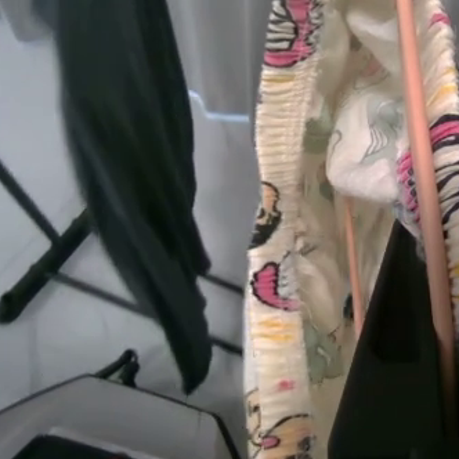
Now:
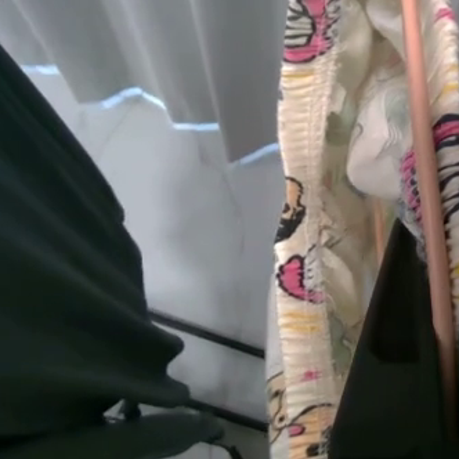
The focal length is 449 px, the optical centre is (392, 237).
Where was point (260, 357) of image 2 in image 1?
hidden
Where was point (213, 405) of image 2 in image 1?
[226, 345]
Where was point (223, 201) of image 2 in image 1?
[245, 179]
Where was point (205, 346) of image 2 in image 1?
[222, 295]
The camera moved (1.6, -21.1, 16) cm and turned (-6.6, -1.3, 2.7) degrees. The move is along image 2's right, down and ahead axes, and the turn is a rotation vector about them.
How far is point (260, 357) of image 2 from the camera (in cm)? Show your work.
Same point in image 1: hidden, so can't triangulate
Depth by eye ≈ 102.5 cm
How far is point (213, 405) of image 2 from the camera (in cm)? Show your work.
Same point in image 1: (226, 345)
Lens distortion: small
Without the rotation = (226, 345) rotated by (6.6, 1.3, -2.7) degrees = (245, 298)
Disparity in y = 298 − 405 = -107 px
Pixels from centre = 298 − 237 = 61 px
Depth = (focal length × move down − pixels from centre × move ahead) / disparity = (449 × (-21.1) − 61 × 16) / (-107) = (-9473.9 − 976) / (-107) = -10449.9 / (-107) = 97.7 cm
